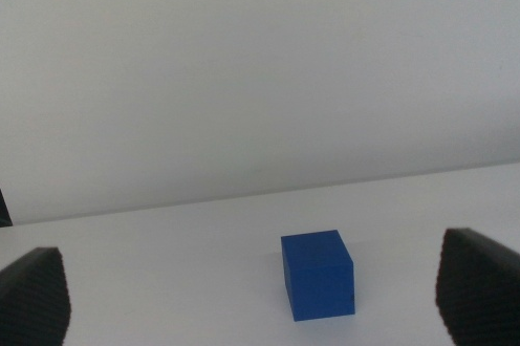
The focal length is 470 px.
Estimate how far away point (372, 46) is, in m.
0.58
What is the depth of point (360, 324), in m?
0.38
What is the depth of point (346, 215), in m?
0.53
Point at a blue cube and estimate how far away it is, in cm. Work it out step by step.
Location: (318, 260)
Endpoints: (314, 233), (324, 316)
Size in the image = √((324 − 314)² + (316 − 233)²) = 84 px
Physical size ≈ 6.7 cm
Depth = focal length × physical size ÷ size in the image = 470 × 6.7 ÷ 84 = 37.5 cm
